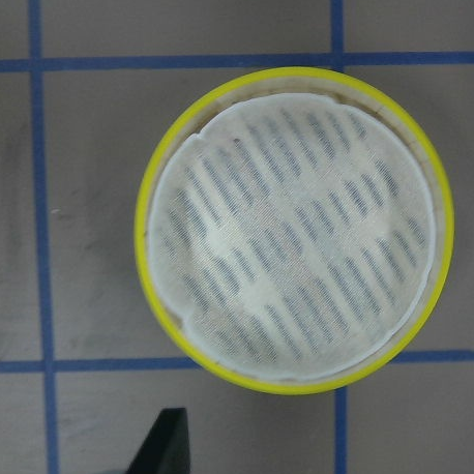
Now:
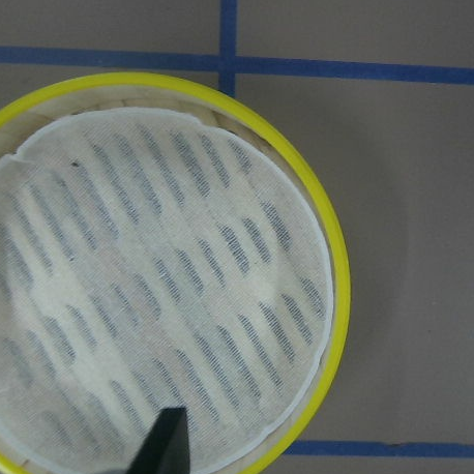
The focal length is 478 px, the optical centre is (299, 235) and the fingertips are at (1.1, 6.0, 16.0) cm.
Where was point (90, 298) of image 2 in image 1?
[250, 242]
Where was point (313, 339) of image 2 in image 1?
[418, 264]
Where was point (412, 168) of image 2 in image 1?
out of view
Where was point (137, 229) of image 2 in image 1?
[283, 187]
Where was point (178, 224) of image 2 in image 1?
[313, 181]
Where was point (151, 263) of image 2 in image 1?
[294, 212]
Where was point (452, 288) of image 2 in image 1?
out of view
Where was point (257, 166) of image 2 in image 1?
[372, 132]
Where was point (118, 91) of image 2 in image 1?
[271, 82]
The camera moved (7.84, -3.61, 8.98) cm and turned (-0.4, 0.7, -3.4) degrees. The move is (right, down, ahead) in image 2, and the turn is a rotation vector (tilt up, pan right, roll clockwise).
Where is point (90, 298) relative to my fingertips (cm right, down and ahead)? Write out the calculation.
Match in image 1: (250, 242)
Lens distortion: small
Corrected for the turn = (250, 242) rotated by (0.4, -0.7, 3.4) degrees = (244, 236)
Disparity in x = 244 - 90 = 154 px
Pixels from centre = 244 - 299 = -55 px
Depth = (focal length * move right - pixels from centre * move ahead) / disparity = (478 * 7.84 - (-55) * 8.98) / 154 = (3747.52 - (-493.9)) / 154 = 4241.42 / 154 = 27.5 cm
Right of the camera = (x - centre x) * depth / focal length = (90 - 299) * 27.5 / 478 = -12.0 cm
Down from the camera = (y - centre y) * depth / focal length = (298 - 235) * 27.5 / 478 = 3.6 cm
Offset = (right, down, depth) - fingertips = (-12.0, 3.6, 27.5) - (1.1, 6.0, 16.0) = (-13.1, -2.4, 11.5) cm
Would the fingertips close on that exact spot? no
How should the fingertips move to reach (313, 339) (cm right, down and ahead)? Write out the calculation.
Match in image 1: (418, 264)
Lens distortion: small
Corrected for the turn = (418, 264) rotated by (0.4, -0.7, 3.4) degrees = (410, 267)
Disparity in x = 410 - 313 = 97 px
Pixels from centre = 410 - 299 = 111 px
Depth = (focal length * move right - pixels from centre * move ahead) / disparity = (478 * 7.84 - 111 * 8.98) / 97 = (3747.52 - 996.78) / 97 = 2750.74 / 97 = 28.4 cm
Right of the camera = (x - centre x) * depth / focal length = (313 - 299) * 28.4 / 478 = 0.8 cm
Down from the camera = (y - centre y) * depth / focal length = (339 - 235) * 28.4 / 478 = 6.2 cm
Offset = (right, down, depth) - fingertips = (0.8, 6.2, 28.4) - (1.1, 6.0, 16.0) = (-0.3, 0.2, 12.4) cm
Would the fingertips close on that exact spot? no
